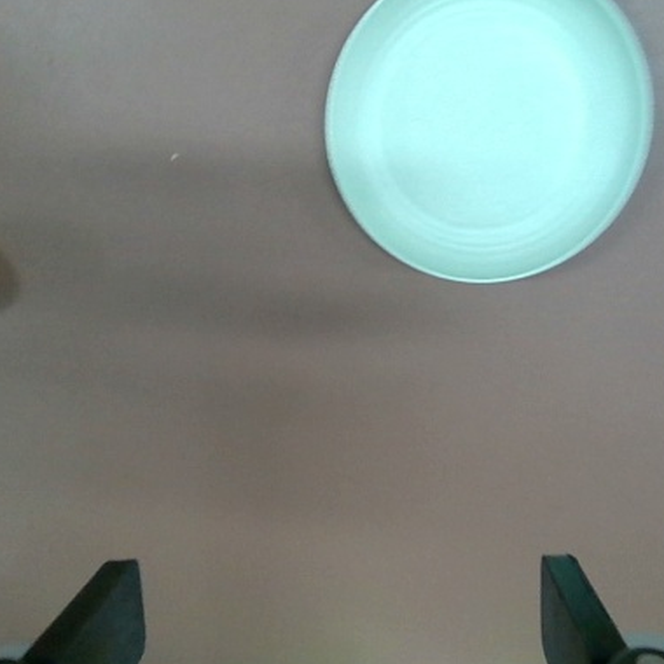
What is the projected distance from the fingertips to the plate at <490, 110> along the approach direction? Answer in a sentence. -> Depth-wise, along the approach, the plate at <490, 110> lies in front of the fingers by 34.5 centimeters.
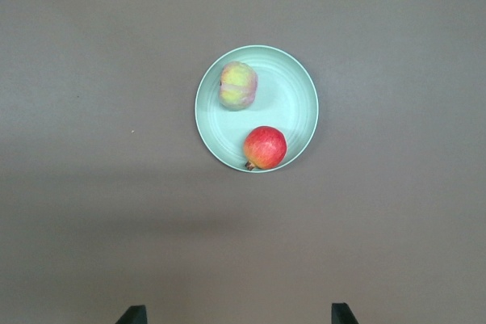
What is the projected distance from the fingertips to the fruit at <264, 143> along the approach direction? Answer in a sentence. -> Depth-wise, along the approach, the fruit at <264, 143> lies in front of the fingers by 38.8 centimeters.
